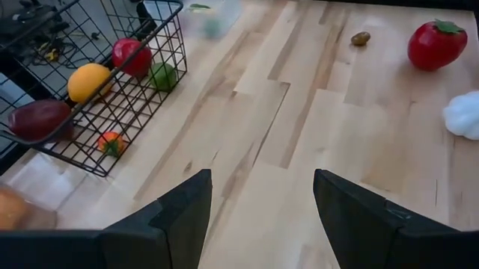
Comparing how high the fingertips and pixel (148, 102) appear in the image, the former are lower.
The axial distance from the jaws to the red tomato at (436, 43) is 26.9 centimetres.
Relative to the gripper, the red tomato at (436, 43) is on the right.
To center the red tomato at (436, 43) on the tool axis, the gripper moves 26.5 centimetres right and 6.4 centimetres up.
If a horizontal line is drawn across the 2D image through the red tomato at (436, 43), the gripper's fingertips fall below it.
